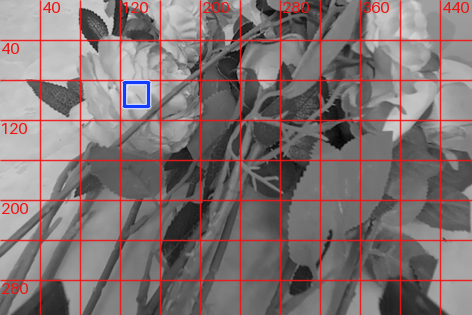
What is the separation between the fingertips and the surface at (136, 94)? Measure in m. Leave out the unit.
0.103
